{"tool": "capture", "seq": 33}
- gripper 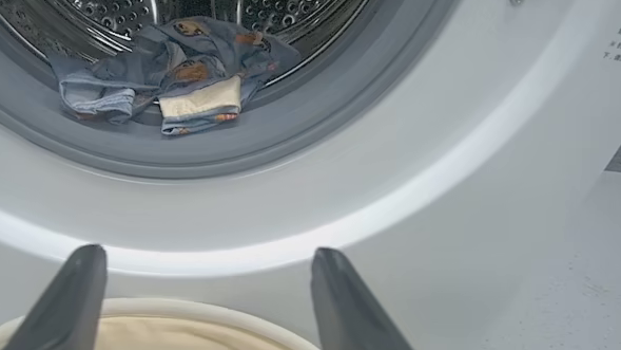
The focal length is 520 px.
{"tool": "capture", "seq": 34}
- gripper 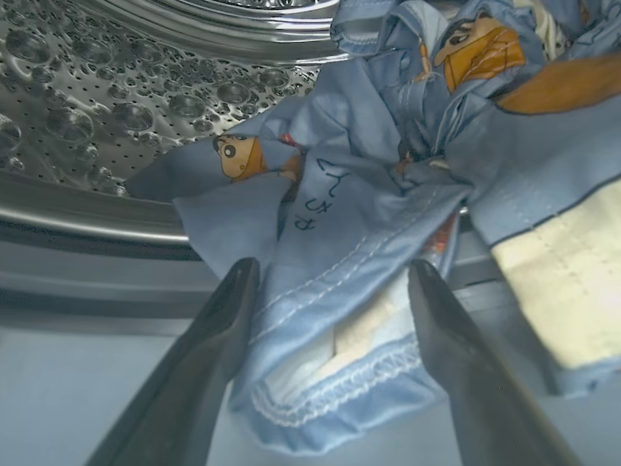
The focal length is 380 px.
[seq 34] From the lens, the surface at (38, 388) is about 11.7cm away.
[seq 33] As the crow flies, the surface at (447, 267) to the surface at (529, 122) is 12.8cm.
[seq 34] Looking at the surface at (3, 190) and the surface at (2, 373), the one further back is the surface at (3, 190).
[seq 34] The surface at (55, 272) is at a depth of 13.2cm.
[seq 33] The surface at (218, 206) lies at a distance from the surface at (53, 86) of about 14.6cm.
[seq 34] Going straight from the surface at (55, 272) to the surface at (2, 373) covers 3.3cm.
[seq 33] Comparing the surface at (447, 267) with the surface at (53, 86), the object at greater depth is the surface at (447, 267).
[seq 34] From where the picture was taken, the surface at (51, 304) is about 12.8cm away.
